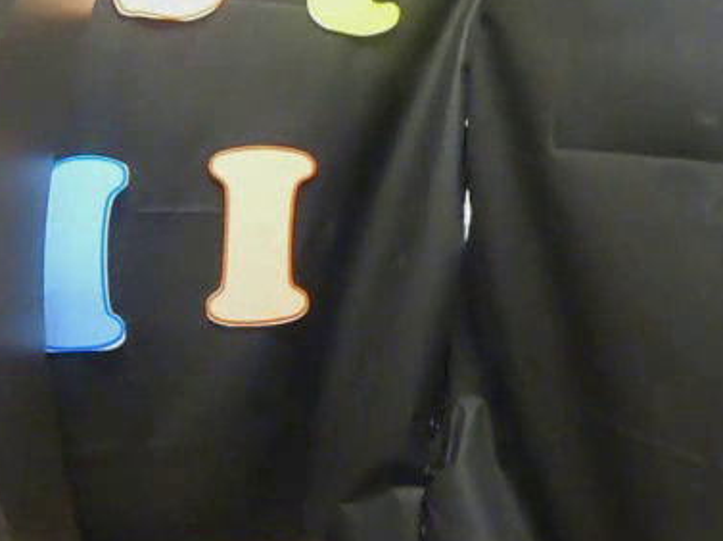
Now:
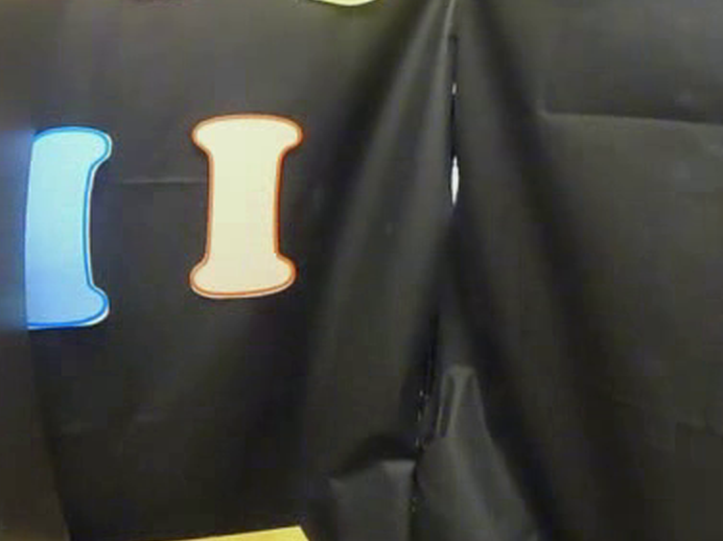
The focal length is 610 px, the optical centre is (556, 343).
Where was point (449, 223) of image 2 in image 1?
[461, 256]
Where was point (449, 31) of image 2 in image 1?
[462, 63]
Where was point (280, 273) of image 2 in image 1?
[295, 303]
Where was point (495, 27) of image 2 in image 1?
[507, 60]
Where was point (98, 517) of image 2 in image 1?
[113, 534]
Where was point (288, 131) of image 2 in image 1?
[302, 163]
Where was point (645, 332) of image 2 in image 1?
[650, 368]
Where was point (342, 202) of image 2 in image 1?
[355, 233]
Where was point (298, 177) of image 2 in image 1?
[312, 208]
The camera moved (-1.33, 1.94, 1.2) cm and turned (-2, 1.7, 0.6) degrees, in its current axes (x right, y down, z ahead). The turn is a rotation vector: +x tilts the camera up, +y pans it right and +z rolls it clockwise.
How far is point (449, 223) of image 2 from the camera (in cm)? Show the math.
In image 1: (461, 256)
Lens distortion: too large to triangulate
Depth ~ 90.8 cm
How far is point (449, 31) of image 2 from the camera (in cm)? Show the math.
In image 1: (462, 63)
Lens distortion: too large to triangulate
Depth ~ 87.1 cm
